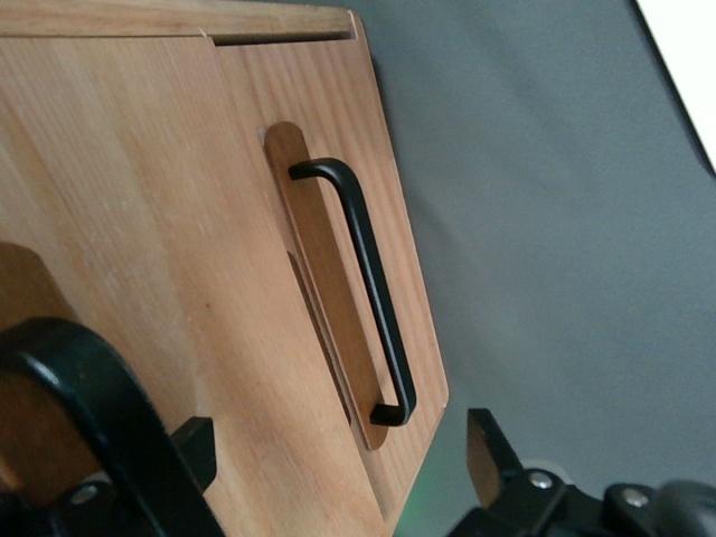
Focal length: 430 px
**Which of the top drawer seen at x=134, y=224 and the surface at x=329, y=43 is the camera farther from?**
the surface at x=329, y=43

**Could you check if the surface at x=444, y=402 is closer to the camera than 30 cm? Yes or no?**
no

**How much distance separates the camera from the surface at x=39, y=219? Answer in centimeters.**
11.3 cm

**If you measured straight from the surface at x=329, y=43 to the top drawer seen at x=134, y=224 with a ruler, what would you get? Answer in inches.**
7.0 in

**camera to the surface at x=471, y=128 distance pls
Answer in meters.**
0.300 m

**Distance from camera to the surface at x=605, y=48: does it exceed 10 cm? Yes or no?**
yes

